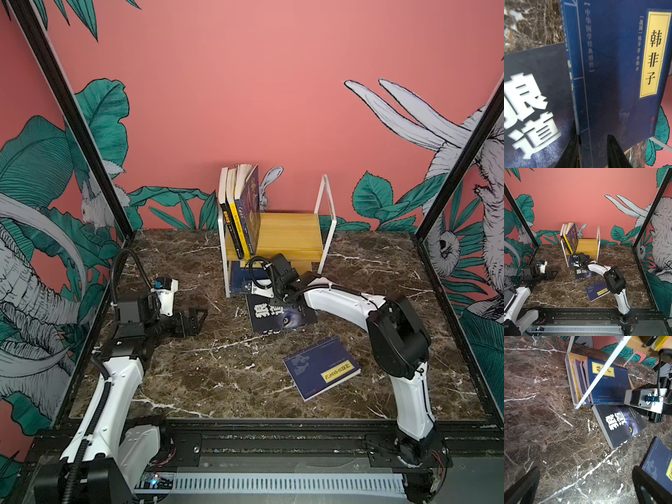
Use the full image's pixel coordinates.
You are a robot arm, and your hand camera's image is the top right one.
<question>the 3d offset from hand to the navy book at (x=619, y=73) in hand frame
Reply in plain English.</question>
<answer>Using the gripper's own axes, the move from the fingertips to the navy book at (x=619, y=73) is 30mm to the right, 55mm up and 33mm forward.</answer>
